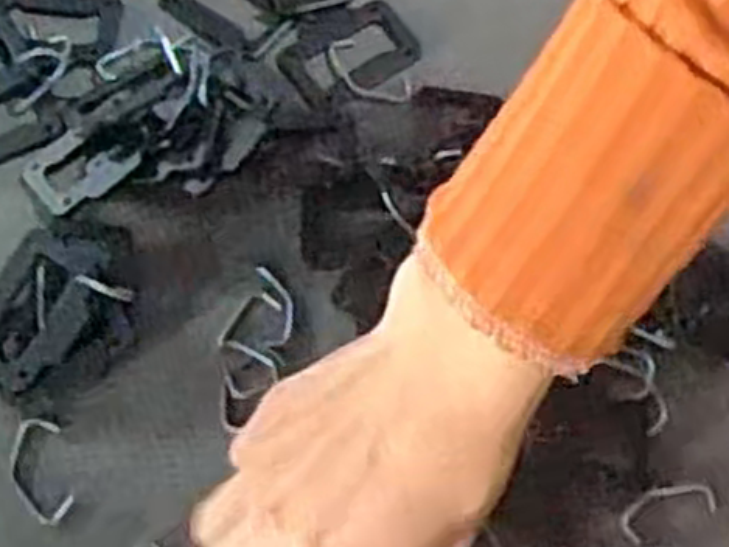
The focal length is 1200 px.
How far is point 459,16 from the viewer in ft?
1.606

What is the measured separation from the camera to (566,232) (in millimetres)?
284

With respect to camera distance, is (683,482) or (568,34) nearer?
(568,34)

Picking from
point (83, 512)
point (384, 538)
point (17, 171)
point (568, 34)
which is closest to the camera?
point (568, 34)

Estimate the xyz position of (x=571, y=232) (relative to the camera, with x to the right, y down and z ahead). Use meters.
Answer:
(0.049, -0.010, 0.284)

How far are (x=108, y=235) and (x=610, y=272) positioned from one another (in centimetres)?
21.9

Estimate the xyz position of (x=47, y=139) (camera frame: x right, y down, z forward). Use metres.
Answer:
(-0.121, -0.051, 0.461)

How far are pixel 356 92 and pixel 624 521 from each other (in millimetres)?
193

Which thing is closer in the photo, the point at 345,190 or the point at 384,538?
the point at 384,538

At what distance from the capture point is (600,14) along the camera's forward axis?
27.8cm

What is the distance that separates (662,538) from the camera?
1.335ft

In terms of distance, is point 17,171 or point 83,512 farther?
point 17,171

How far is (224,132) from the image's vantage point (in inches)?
17.58

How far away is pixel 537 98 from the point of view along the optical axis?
29.3 centimetres

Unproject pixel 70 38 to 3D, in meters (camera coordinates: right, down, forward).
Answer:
(-0.116, -0.093, 0.475)

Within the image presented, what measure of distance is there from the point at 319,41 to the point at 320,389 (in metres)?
0.190

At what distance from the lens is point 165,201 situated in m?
0.444

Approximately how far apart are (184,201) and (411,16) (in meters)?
0.125

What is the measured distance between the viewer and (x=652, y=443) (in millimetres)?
419

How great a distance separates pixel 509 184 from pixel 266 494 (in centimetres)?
11.7

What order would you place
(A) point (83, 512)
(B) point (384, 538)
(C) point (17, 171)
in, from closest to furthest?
(B) point (384, 538), (A) point (83, 512), (C) point (17, 171)

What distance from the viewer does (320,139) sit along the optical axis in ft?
1.506

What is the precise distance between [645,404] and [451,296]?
0.492 feet
